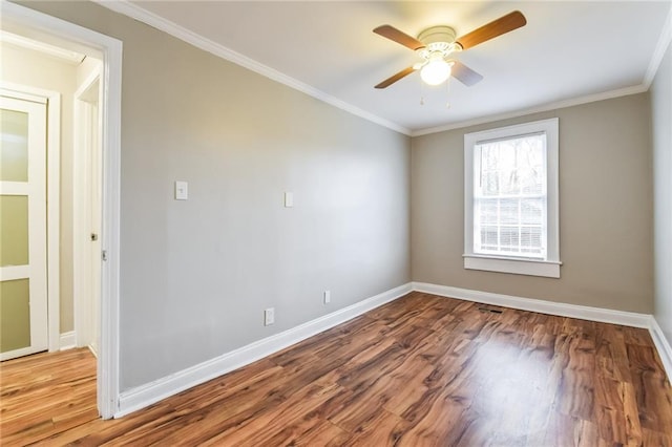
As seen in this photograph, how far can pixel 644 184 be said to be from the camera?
312 cm

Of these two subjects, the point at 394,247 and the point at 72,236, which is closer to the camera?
the point at 72,236

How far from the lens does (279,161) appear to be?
2.74m

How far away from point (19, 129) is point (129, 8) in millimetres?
1628

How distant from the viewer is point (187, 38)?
7.00 feet

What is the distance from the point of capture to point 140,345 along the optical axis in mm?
1932

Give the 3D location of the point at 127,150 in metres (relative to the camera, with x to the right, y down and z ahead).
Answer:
(-1.27, -0.44, 1.87)

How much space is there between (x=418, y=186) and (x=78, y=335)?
4.36 meters

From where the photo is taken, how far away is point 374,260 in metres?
3.99

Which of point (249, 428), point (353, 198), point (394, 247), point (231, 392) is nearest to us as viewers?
point (249, 428)

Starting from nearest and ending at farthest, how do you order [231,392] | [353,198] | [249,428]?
[249,428], [231,392], [353,198]

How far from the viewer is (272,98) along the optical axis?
270cm

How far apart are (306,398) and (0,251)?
272cm

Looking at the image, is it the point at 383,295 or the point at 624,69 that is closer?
the point at 624,69

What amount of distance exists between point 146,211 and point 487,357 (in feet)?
9.26

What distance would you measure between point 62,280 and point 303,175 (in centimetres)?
235

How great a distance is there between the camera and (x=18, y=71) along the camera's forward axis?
2.53 m

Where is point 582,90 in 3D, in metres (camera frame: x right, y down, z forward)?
(2.57, -1.39, 3.21)

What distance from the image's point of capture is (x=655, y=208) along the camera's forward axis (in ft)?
9.48

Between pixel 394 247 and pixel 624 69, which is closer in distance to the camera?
pixel 624 69

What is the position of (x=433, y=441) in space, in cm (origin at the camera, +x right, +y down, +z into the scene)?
(52, 116, 163)

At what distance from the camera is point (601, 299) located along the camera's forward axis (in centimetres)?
337

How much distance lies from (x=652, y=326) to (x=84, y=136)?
5638 millimetres
